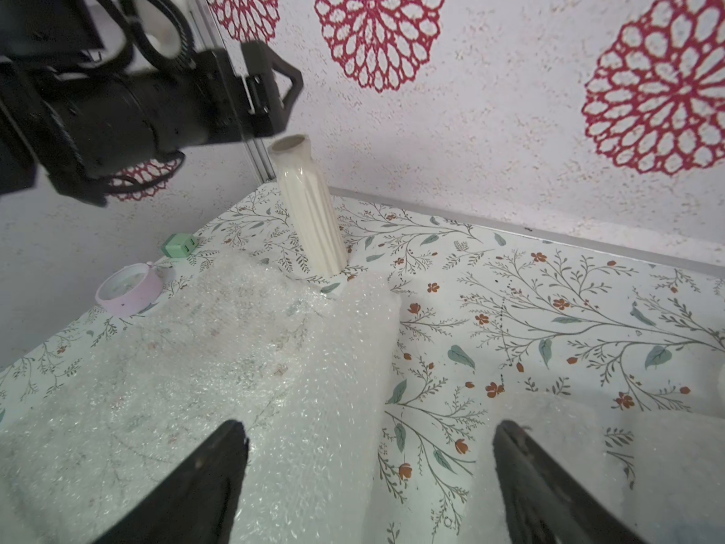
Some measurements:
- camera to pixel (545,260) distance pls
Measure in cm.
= 39.8
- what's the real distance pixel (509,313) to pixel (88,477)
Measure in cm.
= 48.2
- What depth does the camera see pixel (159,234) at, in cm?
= 64.6
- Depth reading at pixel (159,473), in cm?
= 31.3
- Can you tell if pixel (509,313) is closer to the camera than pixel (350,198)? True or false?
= True.
